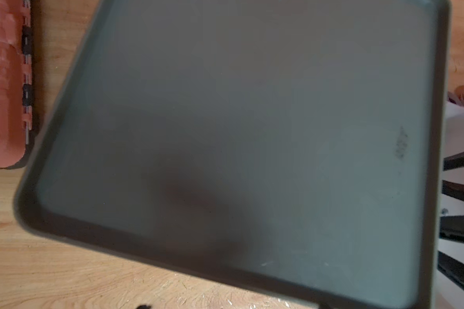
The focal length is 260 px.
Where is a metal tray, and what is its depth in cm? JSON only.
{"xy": [237, 155], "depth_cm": 13.6}
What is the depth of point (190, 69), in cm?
14.0
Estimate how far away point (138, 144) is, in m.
0.128
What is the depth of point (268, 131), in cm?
14.1
